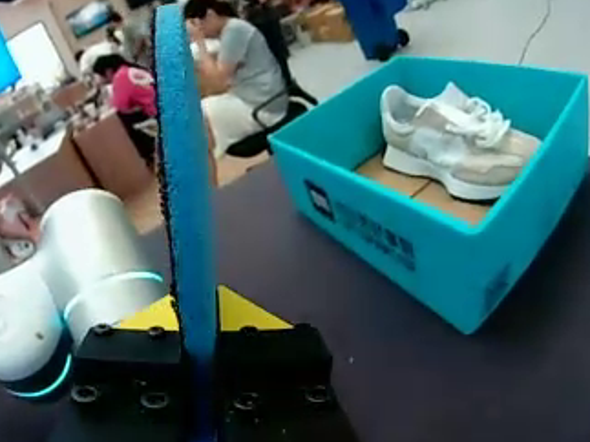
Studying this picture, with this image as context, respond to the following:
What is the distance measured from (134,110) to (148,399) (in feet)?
10.77

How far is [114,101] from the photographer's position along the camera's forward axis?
2.87 metres

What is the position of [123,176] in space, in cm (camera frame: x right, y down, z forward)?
(-133.2, -32.8, 277.6)

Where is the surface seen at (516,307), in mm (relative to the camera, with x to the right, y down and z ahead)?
(238, 101, 355)

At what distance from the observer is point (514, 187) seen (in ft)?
0.96

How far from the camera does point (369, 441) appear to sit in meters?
0.31

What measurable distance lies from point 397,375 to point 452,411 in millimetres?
73

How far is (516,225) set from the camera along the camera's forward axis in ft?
1.03

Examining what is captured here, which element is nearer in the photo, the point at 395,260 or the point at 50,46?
the point at 395,260

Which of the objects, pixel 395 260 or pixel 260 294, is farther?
pixel 260 294

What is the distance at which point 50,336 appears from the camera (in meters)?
0.28

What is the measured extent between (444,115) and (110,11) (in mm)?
6725

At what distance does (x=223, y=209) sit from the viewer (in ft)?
2.41

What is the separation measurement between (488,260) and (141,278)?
29.8cm

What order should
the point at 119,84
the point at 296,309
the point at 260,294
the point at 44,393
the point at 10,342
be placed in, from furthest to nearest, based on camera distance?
the point at 119,84, the point at 260,294, the point at 296,309, the point at 44,393, the point at 10,342

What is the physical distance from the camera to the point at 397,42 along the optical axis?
3.28 m

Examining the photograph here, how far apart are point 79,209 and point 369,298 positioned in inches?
13.13

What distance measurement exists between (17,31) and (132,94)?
4.22 meters

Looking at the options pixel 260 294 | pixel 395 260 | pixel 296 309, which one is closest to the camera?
pixel 395 260

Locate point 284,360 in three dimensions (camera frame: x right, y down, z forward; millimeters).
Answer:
(-1, 32, 83)

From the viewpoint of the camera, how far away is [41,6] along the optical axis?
4.75 meters

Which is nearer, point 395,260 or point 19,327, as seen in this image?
point 19,327

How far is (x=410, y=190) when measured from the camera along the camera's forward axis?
22.15 inches
